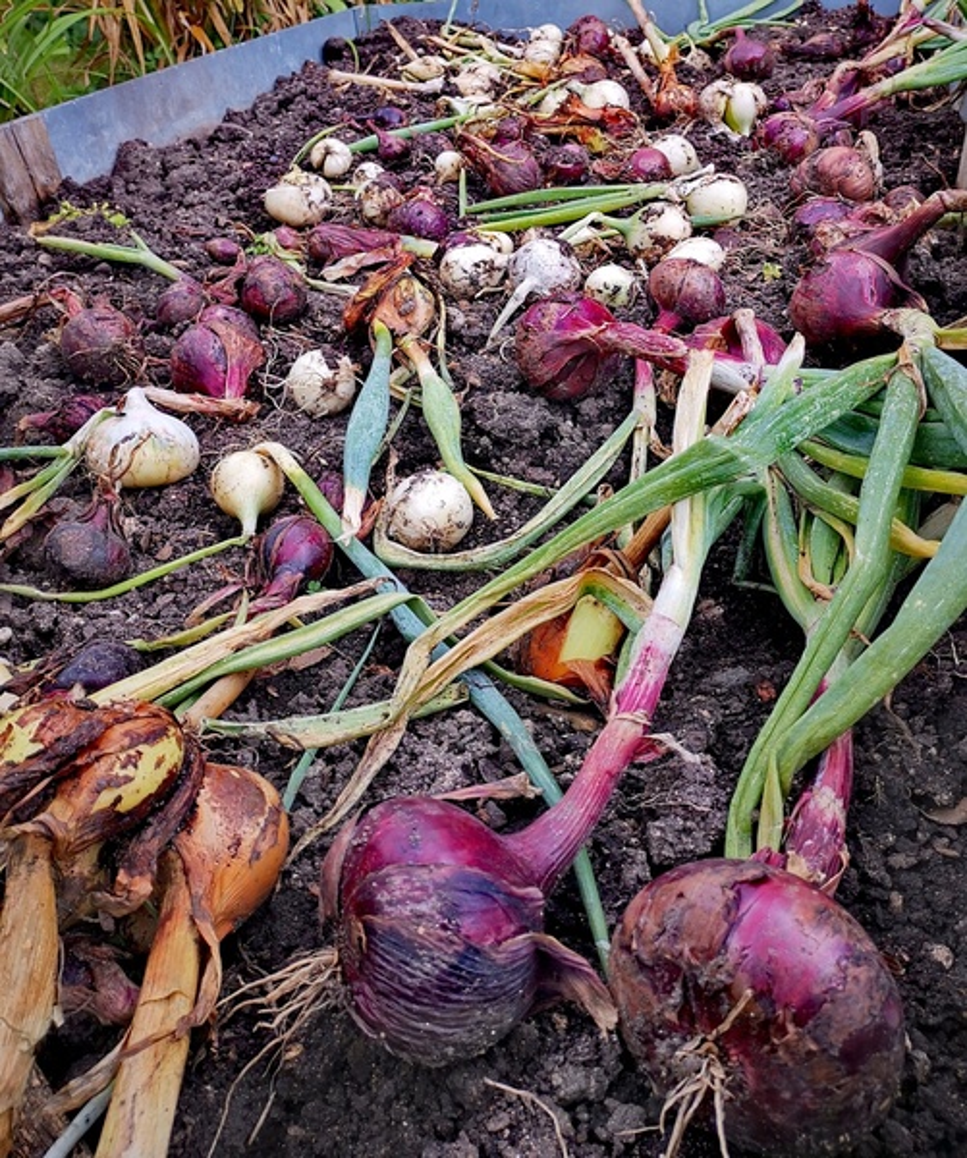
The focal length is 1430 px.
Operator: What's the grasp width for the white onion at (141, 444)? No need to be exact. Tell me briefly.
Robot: 59 millimeters, roughly.
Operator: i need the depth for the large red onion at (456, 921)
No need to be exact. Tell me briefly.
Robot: Roughly 490 millimeters from the viewpoint.
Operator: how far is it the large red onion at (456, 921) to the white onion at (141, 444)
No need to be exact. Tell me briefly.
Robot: It comes to 364 millimeters.
